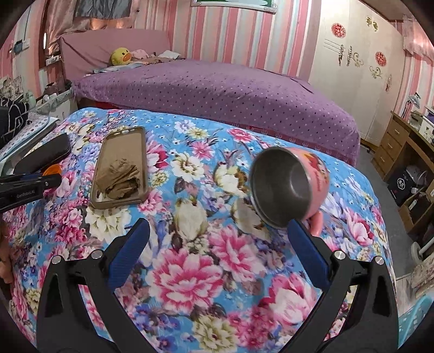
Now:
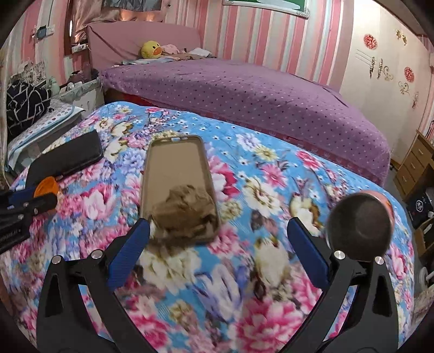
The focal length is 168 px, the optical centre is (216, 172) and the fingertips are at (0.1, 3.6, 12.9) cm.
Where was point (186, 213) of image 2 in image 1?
[114, 175]
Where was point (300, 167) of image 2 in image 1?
[230, 141]
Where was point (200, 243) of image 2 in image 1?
[132, 205]
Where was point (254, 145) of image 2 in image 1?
[188, 128]
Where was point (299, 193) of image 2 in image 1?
[225, 162]
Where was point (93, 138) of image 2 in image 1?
[64, 138]
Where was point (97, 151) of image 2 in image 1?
[66, 147]
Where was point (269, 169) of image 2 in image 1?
[198, 145]
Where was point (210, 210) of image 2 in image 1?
[135, 174]
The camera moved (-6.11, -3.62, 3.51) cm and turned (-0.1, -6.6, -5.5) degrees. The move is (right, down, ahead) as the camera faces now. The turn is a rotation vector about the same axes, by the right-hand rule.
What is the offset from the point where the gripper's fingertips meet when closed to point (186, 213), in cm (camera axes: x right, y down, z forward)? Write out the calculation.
Same point in image 1: (114, 175)
Lens distortion: too large to triangulate
Depth ≈ 11.9 cm
Right of the camera = (x - centre x) * depth / focal length = (186 - 216) * 11.9 / 168 = -2.1 cm
Down from the camera = (y - centre y) * depth / focal length = (213 - 172) * 11.9 / 168 = 2.9 cm
From the fingertips = (right, down, depth) - fingertips = (-2.1, 2.9, 11.9) - (0.1, 3.6, 12.9) = (-2.2, -0.7, -1.0) cm
Between the fingers? maybe
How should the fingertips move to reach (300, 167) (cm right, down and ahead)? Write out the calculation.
Same point in image 1: (230, 141)
Lens distortion: too large to triangulate
Depth ≈ 20.9 cm
Right of the camera ≈ 11.5 cm
Down from the camera ≈ -0.8 cm
From the fingertips = (right, down, depth) - fingertips = (11.5, -0.8, 20.9) - (0.1, 3.6, 12.9) = (11.4, -4.4, 8.0) cm
Between the fingers? no
